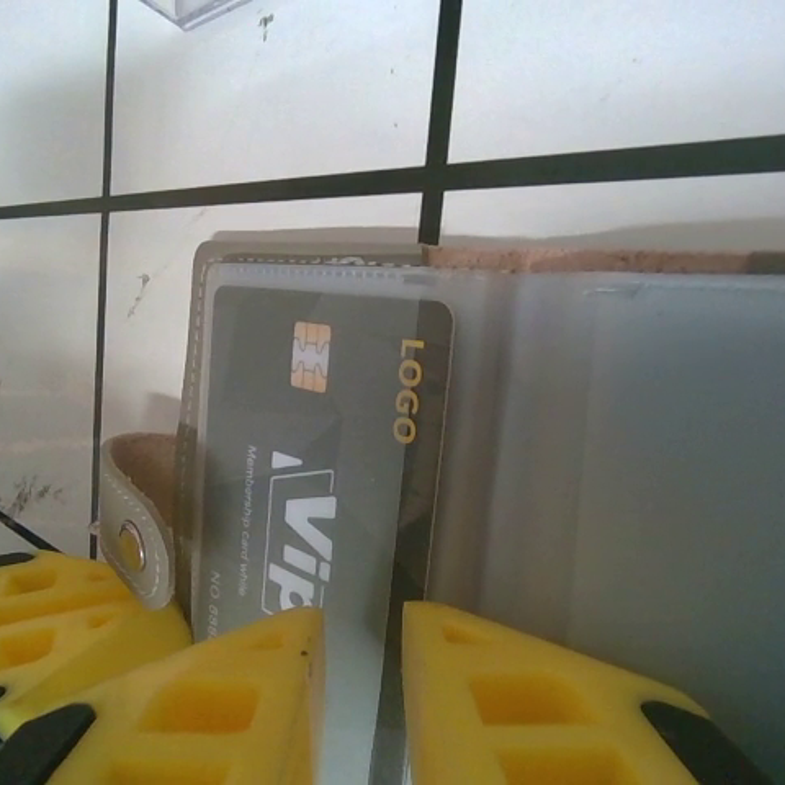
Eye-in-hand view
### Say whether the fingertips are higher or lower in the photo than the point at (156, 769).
Higher.

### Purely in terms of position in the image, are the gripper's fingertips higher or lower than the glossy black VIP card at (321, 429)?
Lower.

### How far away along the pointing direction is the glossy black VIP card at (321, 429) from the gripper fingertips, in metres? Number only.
0.024

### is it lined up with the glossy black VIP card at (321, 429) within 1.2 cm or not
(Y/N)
N.

